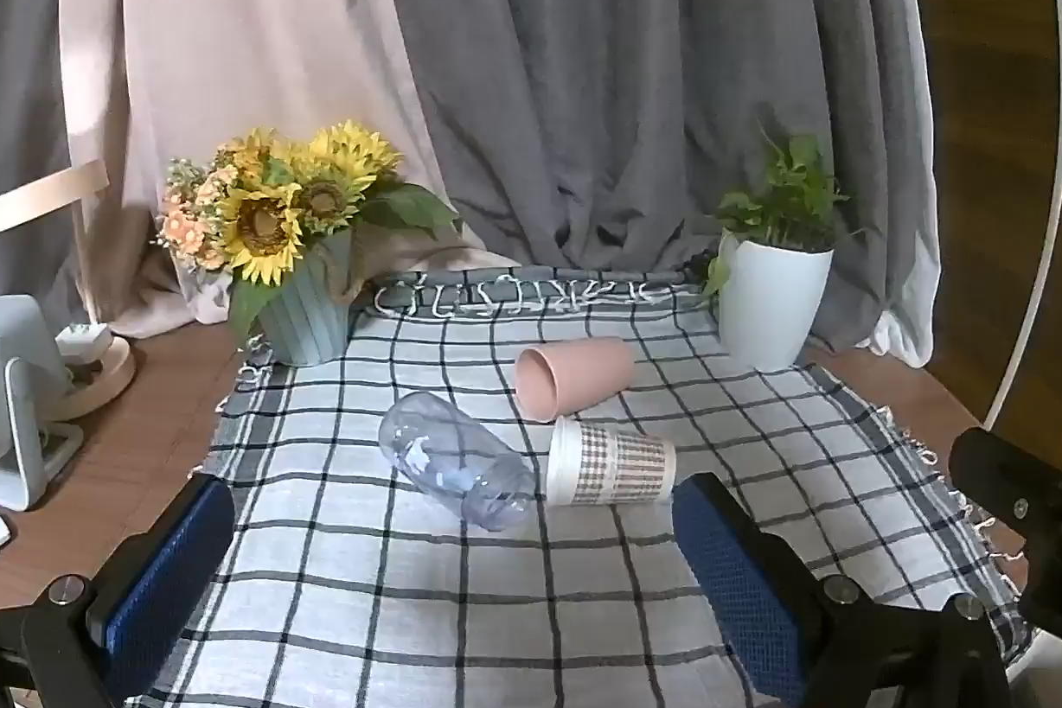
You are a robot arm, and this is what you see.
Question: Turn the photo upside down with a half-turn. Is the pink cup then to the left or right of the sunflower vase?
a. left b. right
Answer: a

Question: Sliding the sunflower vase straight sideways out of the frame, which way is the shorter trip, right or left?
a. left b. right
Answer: a

